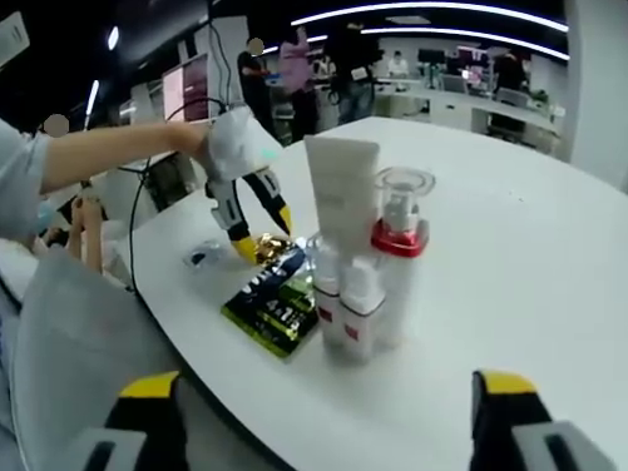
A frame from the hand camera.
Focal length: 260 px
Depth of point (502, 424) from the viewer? approximately 0.054 meters
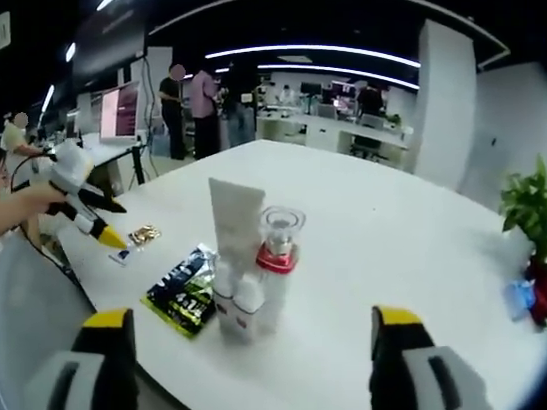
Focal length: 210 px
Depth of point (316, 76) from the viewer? approximately 4.134 meters
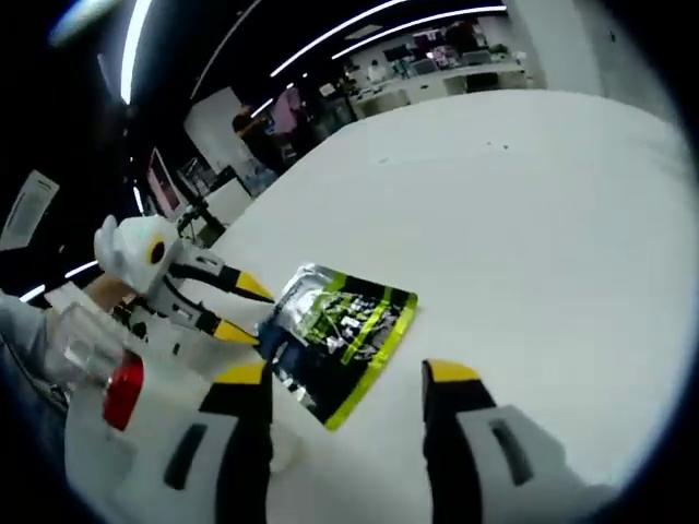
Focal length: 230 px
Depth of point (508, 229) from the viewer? approximately 0.166 meters
